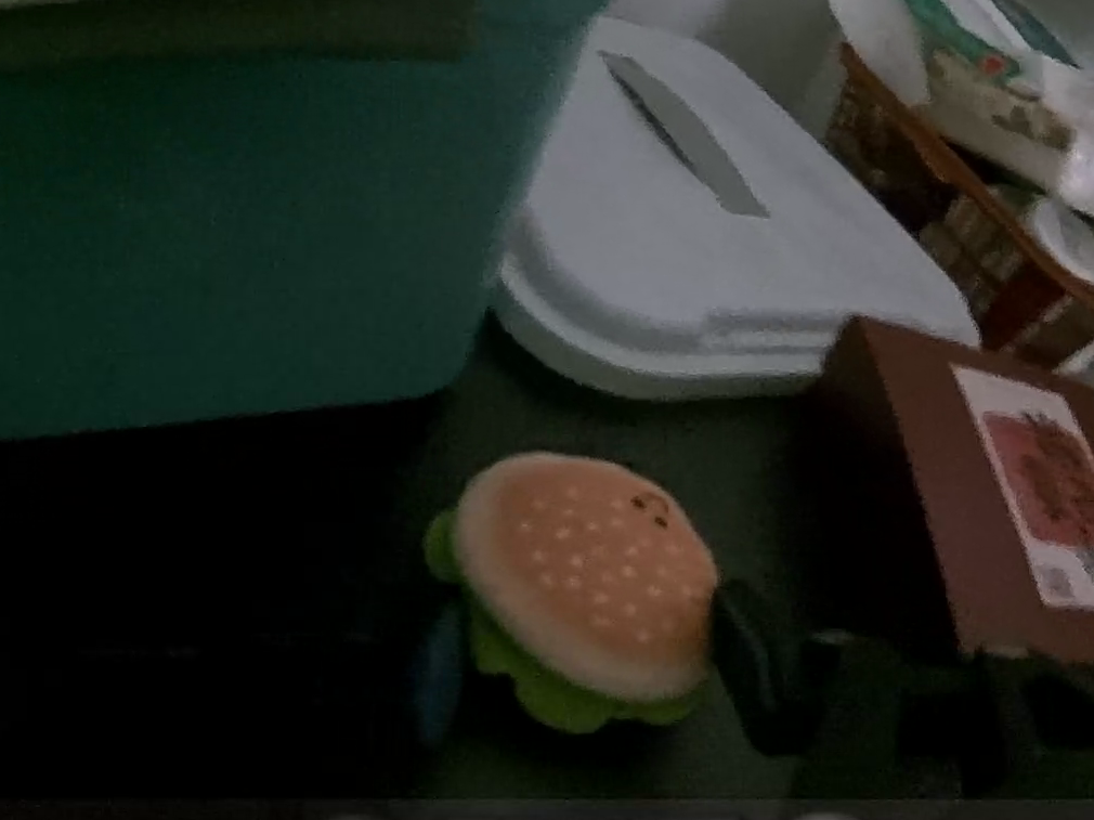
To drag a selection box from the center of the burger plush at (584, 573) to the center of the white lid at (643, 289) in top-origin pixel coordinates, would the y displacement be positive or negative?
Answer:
Negative
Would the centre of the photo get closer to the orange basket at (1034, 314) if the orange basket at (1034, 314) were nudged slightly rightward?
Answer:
No
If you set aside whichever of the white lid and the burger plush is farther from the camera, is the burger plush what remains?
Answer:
Yes
